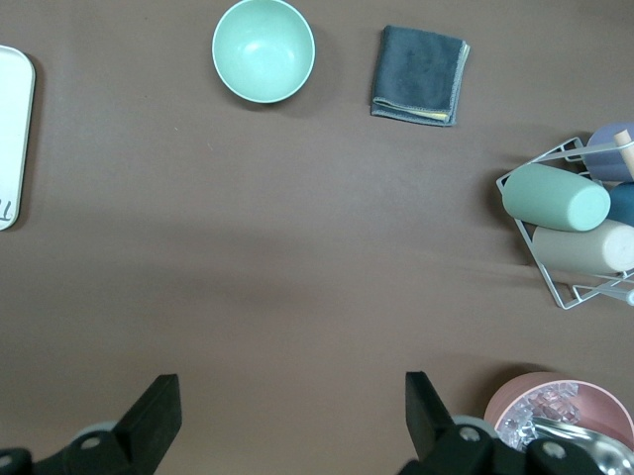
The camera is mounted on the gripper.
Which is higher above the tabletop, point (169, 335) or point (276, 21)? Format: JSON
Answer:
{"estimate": "point (276, 21)"}
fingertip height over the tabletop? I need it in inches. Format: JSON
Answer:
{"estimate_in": 16.4}
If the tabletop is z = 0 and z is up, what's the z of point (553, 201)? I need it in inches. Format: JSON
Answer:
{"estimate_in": 5.1}
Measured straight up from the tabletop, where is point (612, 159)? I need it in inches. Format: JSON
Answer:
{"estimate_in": 3.8}
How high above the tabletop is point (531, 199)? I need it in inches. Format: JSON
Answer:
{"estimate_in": 3.9}
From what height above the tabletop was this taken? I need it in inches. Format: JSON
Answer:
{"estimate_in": 22.6}
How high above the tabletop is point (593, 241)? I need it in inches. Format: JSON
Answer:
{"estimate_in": 5.6}
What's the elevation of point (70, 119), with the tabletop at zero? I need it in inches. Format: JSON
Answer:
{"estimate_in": 0.0}
